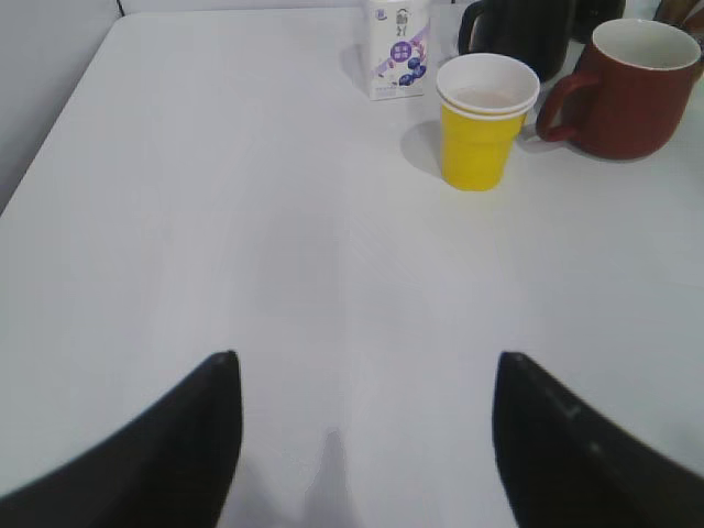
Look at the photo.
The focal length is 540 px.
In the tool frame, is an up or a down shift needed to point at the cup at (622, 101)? up
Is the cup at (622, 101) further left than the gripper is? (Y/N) N
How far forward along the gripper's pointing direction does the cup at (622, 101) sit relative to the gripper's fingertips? 0.319 meters
